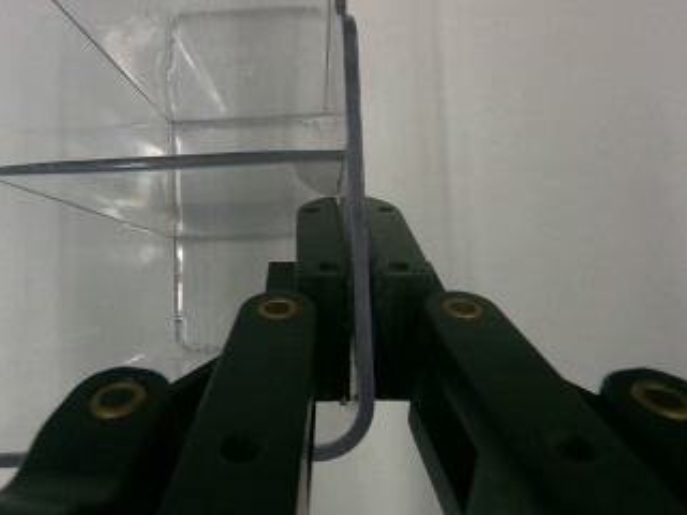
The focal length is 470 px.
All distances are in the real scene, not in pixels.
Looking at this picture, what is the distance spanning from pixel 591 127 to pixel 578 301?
64 millimetres

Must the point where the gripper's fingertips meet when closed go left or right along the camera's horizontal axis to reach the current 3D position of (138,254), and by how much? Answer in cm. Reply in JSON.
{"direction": "left", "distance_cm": 7.8}

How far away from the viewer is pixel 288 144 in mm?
175

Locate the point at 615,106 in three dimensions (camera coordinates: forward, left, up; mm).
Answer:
(179, -100, 56)

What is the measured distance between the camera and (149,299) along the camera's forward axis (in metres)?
0.169

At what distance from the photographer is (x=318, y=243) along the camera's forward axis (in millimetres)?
95

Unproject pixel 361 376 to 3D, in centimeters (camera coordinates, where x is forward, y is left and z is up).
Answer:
(8.0, -0.3, -2.0)

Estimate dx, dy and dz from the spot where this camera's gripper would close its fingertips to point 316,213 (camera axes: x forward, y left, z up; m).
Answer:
(0.001, 0.009, 0.013)

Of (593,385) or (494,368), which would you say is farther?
(593,385)

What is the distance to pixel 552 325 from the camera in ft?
0.569

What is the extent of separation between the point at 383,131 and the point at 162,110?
85mm

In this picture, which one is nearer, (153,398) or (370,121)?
(153,398)

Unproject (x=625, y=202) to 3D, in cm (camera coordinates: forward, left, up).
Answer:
(17.7, -10.3, 2.0)

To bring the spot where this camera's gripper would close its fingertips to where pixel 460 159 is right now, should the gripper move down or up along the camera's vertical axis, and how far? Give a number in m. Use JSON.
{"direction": "up", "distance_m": 0.038}

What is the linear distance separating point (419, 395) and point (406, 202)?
4.05 inches

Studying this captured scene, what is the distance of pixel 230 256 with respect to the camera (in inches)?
6.75

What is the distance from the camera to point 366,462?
169 millimetres

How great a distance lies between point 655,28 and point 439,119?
0.087 metres

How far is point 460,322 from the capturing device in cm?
7.6

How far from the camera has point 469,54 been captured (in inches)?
7.03

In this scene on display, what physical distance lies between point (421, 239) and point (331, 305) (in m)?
0.097

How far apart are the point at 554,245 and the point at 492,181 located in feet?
0.106

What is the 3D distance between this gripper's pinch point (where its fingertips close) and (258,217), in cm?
7.0

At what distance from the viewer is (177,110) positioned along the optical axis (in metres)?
0.175

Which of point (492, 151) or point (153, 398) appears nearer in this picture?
point (153, 398)
